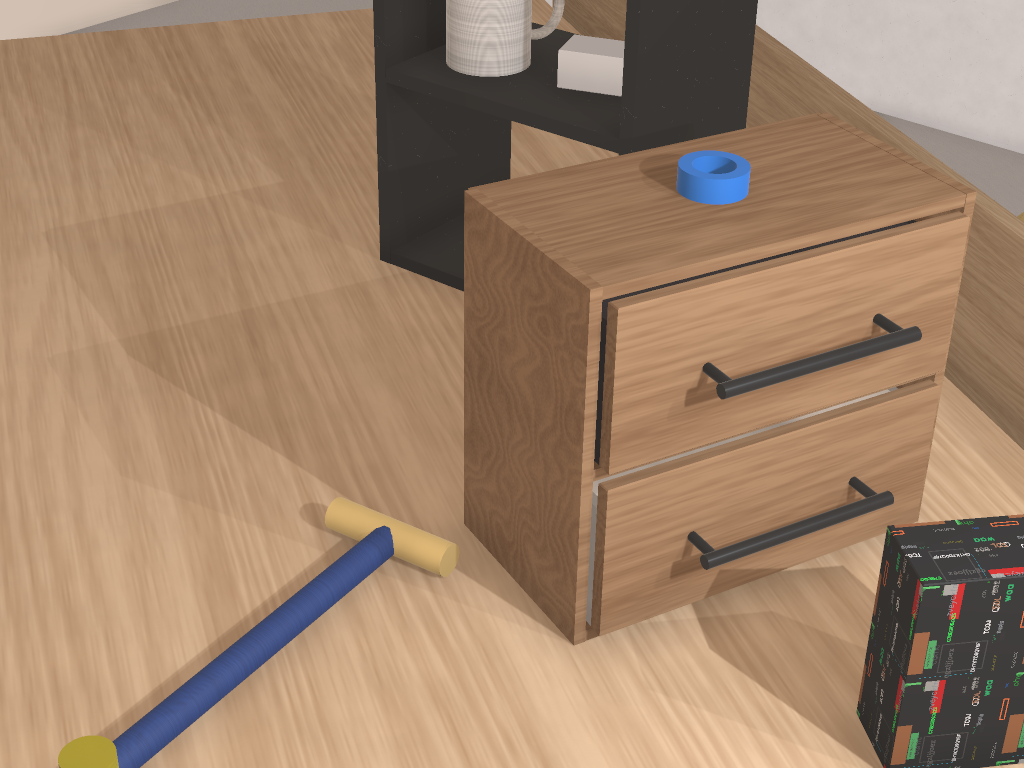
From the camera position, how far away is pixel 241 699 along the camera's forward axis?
1.126 m

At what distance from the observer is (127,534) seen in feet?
4.220

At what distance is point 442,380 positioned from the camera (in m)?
1.496

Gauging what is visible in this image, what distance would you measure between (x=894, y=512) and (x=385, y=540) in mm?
397

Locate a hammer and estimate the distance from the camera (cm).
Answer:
[288, 621], 116.3 cm

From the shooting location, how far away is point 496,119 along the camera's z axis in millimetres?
1761

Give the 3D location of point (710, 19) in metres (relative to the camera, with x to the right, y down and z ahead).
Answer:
(0.179, -0.329, 1.475)

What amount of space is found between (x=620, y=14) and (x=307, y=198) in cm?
63.0

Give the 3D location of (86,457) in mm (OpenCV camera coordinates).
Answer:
(-359, 62, 1378)

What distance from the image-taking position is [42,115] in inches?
79.74

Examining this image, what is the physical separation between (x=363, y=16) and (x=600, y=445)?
4.656 feet

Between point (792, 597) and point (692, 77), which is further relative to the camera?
point (692, 77)

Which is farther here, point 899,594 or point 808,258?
point 808,258

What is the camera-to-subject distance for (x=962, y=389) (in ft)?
5.062

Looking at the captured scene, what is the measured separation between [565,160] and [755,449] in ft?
2.749

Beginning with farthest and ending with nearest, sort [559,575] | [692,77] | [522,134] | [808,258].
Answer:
[522,134]
[692,77]
[559,575]
[808,258]

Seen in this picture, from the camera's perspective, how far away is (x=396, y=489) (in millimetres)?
1345

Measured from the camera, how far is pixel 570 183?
1.171 meters
